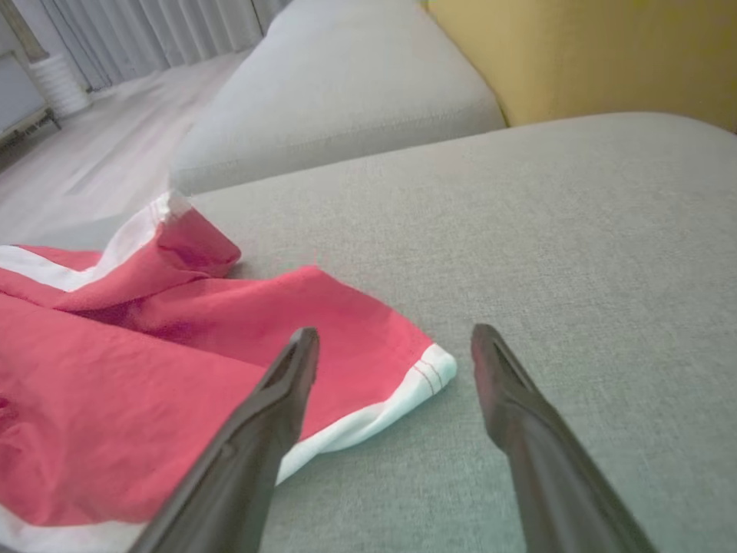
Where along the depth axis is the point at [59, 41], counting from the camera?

Roughly 125 in.

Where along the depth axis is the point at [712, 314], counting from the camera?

Roughly 7 in.

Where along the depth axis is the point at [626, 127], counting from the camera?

Roughly 14 in.

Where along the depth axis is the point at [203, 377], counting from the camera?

Roughly 7 in.

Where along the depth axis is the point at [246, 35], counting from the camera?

Roughly 130 in.

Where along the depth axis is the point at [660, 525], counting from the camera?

Roughly 5 in.

